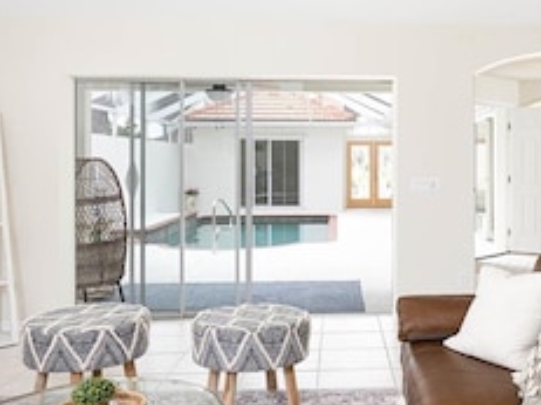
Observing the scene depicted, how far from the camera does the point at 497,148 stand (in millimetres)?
7848

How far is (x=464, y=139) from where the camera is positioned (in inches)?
180

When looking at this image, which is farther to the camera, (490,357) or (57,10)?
(57,10)

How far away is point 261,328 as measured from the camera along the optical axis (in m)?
3.14

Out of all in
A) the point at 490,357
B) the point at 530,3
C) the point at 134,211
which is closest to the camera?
the point at 490,357

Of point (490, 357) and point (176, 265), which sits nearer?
point (490, 357)

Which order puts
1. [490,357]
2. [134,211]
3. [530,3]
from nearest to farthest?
[490,357] → [530,3] → [134,211]

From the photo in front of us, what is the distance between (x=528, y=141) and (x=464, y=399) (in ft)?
20.0

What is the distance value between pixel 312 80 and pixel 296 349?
95.7 inches

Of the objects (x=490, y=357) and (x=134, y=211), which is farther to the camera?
(x=134, y=211)

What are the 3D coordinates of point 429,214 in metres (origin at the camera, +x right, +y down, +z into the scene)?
(1.29, 0.09, 4.62)

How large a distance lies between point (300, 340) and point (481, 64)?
2.72 m

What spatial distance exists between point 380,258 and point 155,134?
145 inches

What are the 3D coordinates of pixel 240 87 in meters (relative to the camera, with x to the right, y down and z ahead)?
(-0.19, -0.94, 4.93)

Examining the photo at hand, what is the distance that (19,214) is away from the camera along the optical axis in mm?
5004

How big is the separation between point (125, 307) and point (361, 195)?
981 centimetres

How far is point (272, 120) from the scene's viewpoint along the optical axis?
20.2ft

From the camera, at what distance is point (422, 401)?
2223mm

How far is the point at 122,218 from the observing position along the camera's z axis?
5202 millimetres

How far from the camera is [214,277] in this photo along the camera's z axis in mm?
5389

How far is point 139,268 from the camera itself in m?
5.27

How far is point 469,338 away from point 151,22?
348cm

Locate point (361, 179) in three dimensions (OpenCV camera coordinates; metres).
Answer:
(2.11, -0.54, 13.10)
